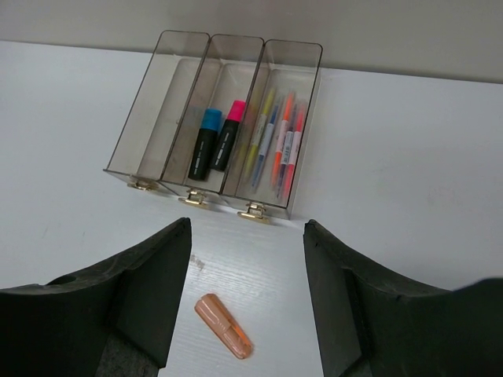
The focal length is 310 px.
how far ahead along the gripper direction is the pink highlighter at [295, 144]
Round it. Estimated 23 cm.
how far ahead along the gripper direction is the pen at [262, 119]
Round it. Estimated 27 cm.
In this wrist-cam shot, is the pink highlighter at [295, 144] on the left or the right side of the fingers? Should be right.
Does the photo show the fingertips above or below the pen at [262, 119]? In the photo, the fingertips are below the pen at [262, 119].
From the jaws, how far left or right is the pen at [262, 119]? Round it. Probably 1 cm to the right.
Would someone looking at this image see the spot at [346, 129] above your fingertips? Yes.
